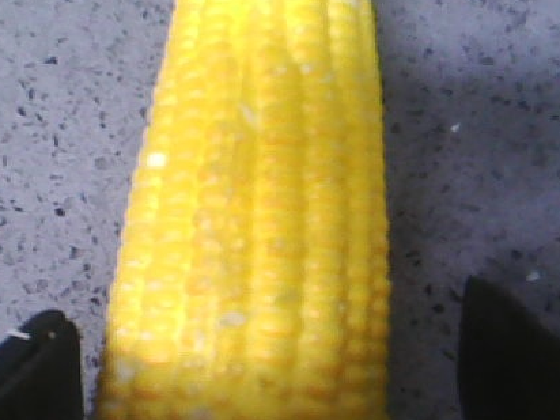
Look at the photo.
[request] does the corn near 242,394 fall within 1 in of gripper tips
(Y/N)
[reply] Y
